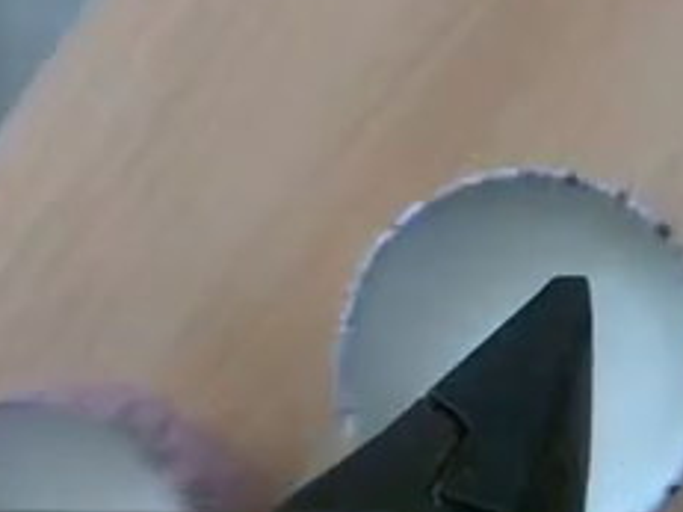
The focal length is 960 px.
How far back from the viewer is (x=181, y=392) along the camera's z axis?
7.37 inches

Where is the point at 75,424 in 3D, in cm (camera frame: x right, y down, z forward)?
(-3.7, 2.4, 15.6)

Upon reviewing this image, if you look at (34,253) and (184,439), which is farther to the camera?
(34,253)

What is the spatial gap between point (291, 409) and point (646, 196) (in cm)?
7.6

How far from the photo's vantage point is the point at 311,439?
0.182 m

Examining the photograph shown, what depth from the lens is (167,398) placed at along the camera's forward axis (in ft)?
0.615

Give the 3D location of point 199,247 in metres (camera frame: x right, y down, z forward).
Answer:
(-0.025, -0.002, 0.190)

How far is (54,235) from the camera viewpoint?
0.195 meters

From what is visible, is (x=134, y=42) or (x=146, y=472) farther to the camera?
(x=134, y=42)

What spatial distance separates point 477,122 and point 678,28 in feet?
0.147

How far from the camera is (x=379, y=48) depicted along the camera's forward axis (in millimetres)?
189

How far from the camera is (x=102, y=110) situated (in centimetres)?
19.6

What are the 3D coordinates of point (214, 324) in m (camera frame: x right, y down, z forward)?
(-0.022, 0.012, 0.187)

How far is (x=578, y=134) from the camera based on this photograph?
0.593 ft

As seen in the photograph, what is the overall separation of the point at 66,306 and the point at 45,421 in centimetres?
3.9

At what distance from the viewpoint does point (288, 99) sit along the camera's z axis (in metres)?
0.191

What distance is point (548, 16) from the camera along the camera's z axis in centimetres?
18.4

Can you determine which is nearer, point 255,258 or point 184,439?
point 184,439
